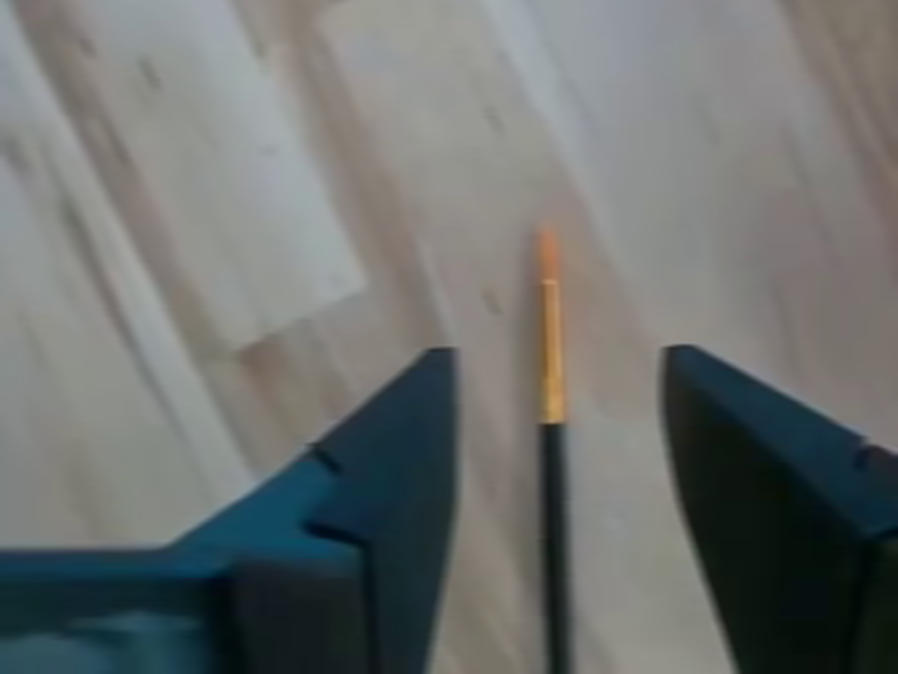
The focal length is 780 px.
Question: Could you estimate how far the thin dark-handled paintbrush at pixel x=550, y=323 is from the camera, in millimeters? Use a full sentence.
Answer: The camera depth at the thin dark-handled paintbrush at pixel x=550, y=323 is 146 millimeters.

